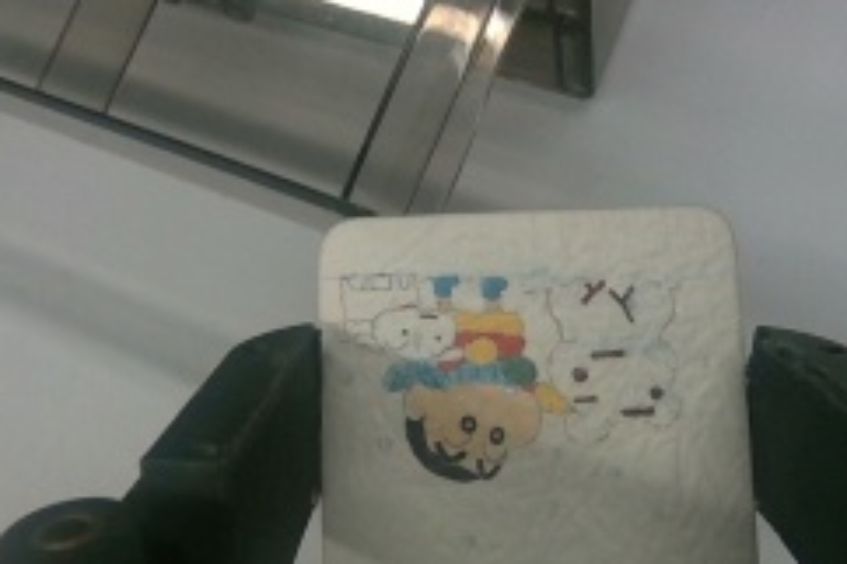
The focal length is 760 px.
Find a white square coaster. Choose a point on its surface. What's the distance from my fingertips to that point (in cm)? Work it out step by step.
Where the fingertips would meet: pixel (524, 379), depth ≈ 11.2 cm
White square coaster: pixel (540, 495), depth ≈ 8.5 cm
Forward = object depth − fingertip depth = 8.5 − 11.2 = -2.7 cm
Right of the fingertips ≈ 0.0 cm
Down from the fingertips ≈ 1.1 cm
Distance = √(forward² + right² + down²) = √((-2.7)² + 0.0² + 1.1²) = 2.9 cm
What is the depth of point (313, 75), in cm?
23.2
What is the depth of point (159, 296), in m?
0.226
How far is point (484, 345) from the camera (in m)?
0.086
